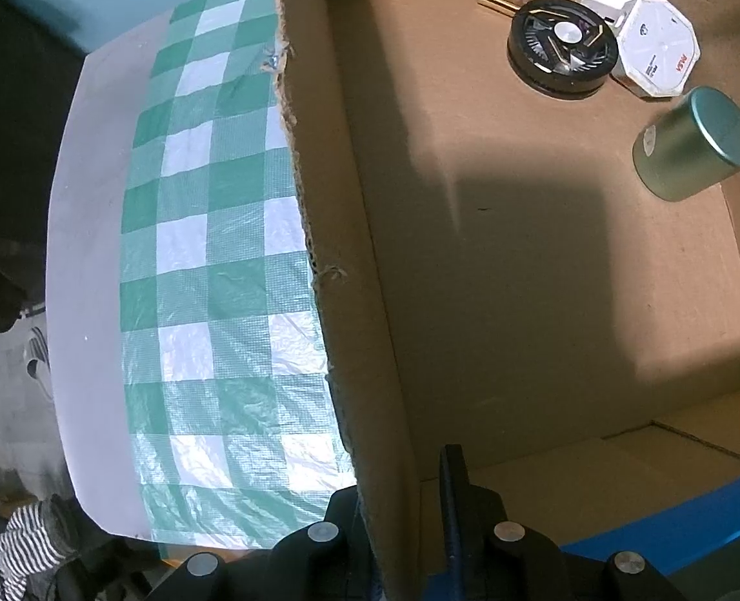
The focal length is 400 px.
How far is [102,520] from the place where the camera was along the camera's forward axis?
0.633 ft

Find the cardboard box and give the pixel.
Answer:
(349,331)

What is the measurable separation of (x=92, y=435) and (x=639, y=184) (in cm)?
35.7

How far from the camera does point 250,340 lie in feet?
0.625

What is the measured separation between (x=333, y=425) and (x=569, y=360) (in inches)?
4.60

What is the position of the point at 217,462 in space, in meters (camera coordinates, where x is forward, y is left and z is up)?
(0.186, 0.083, -0.082)

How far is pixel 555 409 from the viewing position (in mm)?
165

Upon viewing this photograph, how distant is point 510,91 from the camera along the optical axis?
0.184 metres

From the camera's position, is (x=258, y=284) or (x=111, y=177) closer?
(x=258, y=284)

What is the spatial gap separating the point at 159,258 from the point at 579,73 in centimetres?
24.3

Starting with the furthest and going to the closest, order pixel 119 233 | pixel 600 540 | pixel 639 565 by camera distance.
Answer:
pixel 119 233 → pixel 600 540 → pixel 639 565

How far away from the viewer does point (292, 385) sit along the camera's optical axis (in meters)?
0.185

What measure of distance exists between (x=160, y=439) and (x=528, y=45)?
0.286 metres

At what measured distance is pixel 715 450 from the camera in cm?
10.4

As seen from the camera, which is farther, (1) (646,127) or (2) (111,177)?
(2) (111,177)

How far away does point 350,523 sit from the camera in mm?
83

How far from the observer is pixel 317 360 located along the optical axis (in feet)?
0.608

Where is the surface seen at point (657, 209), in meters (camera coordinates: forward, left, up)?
(0.168, -0.151, 0.055)
